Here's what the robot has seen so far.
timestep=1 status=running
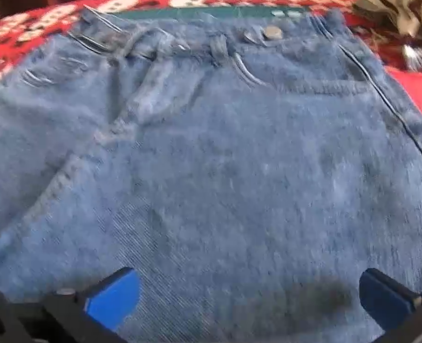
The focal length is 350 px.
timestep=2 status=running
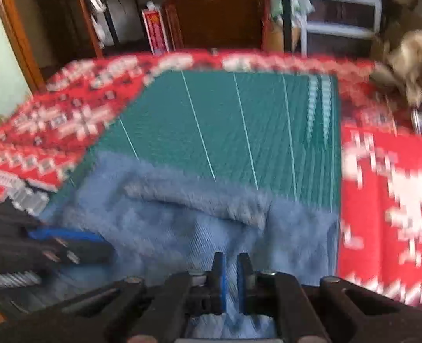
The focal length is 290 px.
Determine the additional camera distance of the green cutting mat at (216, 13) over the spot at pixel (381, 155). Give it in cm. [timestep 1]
20.0 centimeters
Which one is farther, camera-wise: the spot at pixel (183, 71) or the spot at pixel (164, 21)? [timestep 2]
The spot at pixel (164, 21)
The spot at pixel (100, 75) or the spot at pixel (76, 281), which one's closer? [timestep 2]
The spot at pixel (76, 281)
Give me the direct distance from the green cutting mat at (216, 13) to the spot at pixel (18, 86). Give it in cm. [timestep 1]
24.6 centimeters
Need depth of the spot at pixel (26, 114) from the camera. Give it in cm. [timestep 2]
50.5 centimeters
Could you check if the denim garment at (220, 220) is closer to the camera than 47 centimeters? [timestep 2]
Yes
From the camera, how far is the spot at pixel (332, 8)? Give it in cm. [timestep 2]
133.8 centimeters
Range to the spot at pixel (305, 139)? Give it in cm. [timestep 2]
31.0 centimeters
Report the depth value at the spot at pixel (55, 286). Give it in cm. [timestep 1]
15.6 centimeters
